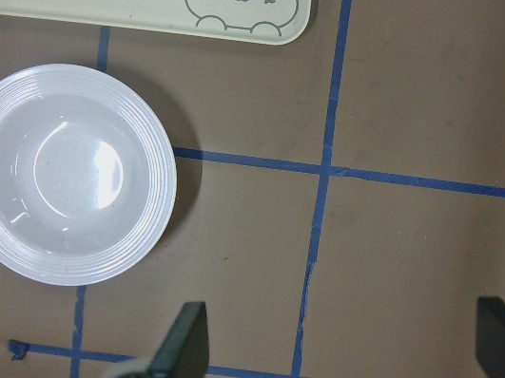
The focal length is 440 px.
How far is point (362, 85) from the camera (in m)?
0.463
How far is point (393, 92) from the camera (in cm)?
46.3
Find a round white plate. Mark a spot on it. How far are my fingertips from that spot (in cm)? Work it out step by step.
Where the fingertips would meet: at (338, 309), depth ~ 16.0 cm
Round white plate: at (87, 161), depth ~ 46.3 cm
Forward = object depth - fingertip depth = 46.3 - 16.0 = 30.3 cm
Right of the fingertips ~ -24.1 cm
Down from the fingertips ~ -4.5 cm
Total distance = sqrt(forward**2 + right**2 + down**2) = sqrt(30.3**2 + (-24.1)**2 + (-4.5)**2) = 39.0 cm
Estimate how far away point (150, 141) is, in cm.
43.7
